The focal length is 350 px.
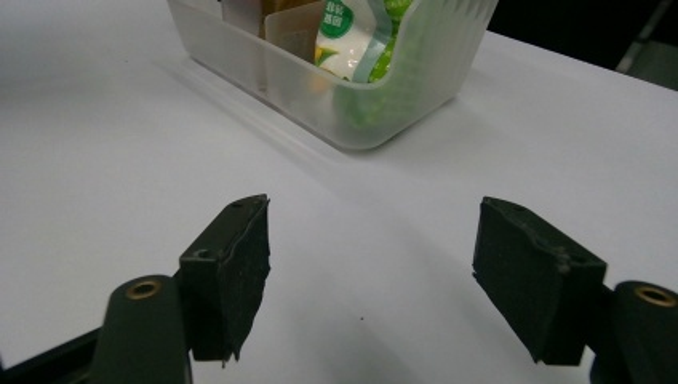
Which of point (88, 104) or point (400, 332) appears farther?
point (88, 104)

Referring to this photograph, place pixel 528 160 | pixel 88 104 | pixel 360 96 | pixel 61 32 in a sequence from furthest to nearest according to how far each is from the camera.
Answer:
pixel 61 32 → pixel 88 104 → pixel 528 160 → pixel 360 96

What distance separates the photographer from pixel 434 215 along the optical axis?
0.603 ft

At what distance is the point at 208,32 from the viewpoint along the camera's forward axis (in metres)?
0.25

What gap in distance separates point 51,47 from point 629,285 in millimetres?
426

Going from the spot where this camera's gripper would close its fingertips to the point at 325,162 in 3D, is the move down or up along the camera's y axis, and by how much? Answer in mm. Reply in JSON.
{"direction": "up", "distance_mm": 24}

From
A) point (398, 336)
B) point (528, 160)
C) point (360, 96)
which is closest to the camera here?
point (398, 336)

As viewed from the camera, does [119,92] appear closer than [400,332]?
No

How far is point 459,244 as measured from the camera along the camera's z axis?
6.73 inches

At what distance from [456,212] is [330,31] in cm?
12.4

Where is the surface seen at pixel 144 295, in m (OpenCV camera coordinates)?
(-0.036, 0.019, 0.064)

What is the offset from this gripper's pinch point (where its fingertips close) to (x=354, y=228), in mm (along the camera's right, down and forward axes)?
(-1, 12, 63)

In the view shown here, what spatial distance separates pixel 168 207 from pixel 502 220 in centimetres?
16.1

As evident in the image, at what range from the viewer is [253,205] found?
91 mm

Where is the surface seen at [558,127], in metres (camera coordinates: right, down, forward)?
(0.160, -0.047, 0.251)

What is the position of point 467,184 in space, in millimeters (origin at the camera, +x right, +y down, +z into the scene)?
(75, -4, 202)

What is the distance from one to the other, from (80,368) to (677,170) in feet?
1.02

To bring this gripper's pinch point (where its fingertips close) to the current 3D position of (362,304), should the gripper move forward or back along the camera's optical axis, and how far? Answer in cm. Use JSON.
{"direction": "forward", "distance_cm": 3.4}

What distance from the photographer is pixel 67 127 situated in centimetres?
22.9

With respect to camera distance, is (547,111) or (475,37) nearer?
(475,37)

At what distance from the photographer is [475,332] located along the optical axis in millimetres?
139

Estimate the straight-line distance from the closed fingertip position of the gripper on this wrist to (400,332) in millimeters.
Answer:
58

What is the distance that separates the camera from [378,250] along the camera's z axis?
0.17m

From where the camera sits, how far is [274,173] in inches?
7.96

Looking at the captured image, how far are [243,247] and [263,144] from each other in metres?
0.15

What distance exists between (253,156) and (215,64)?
10.7 cm

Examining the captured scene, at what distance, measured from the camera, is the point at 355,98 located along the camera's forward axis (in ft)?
0.60
